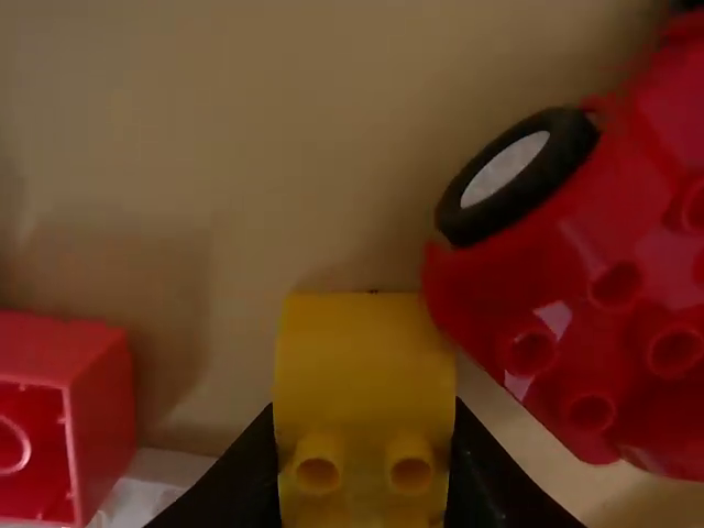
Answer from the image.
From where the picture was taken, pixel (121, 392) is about 89 mm away.
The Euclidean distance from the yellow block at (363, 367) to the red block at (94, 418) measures 52 mm.
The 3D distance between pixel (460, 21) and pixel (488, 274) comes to 46 mm.
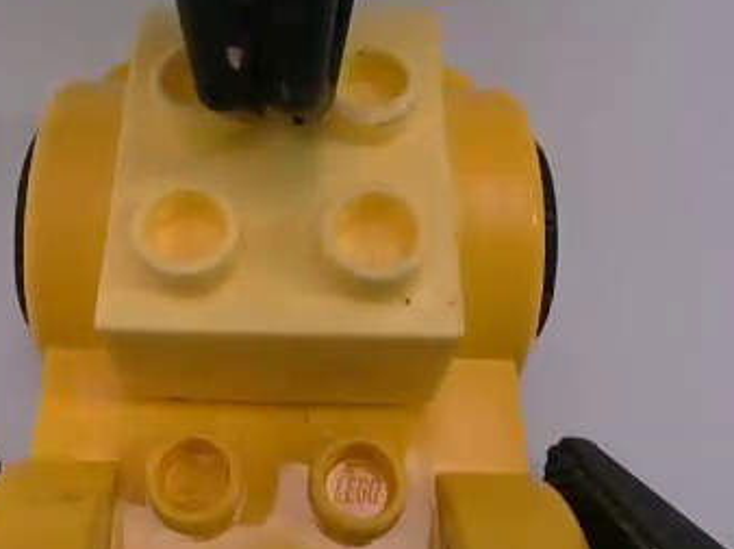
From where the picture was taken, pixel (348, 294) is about 76 mm away.
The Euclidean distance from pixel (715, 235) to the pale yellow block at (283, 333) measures 82 mm.
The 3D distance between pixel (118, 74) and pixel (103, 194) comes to 21 mm.
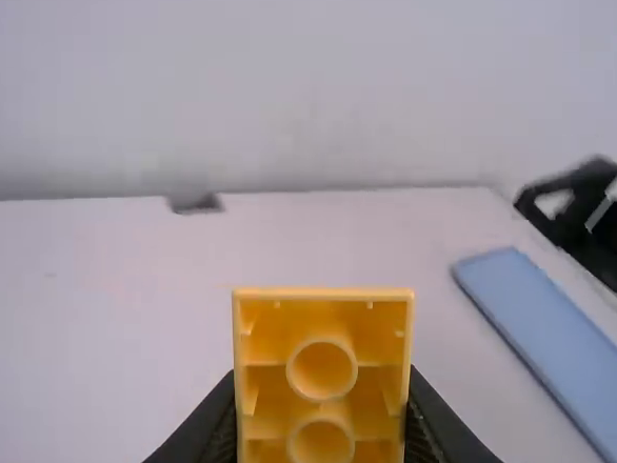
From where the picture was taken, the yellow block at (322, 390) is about 75 mm away.
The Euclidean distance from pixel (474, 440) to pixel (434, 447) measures 6 mm.
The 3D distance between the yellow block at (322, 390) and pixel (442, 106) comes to 686 mm.
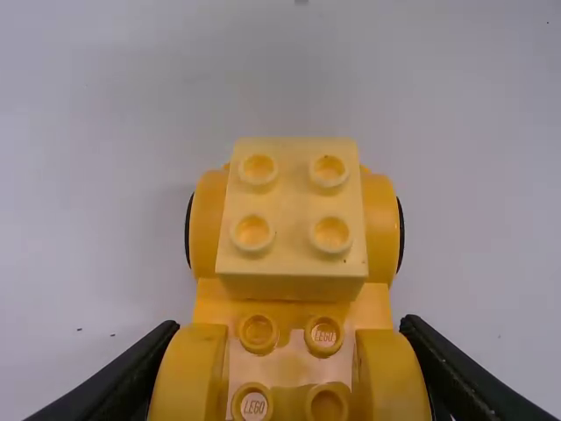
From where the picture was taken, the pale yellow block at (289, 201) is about 80 mm away.
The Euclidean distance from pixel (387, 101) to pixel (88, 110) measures 139 mm.
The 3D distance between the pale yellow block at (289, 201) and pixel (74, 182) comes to 102 mm.
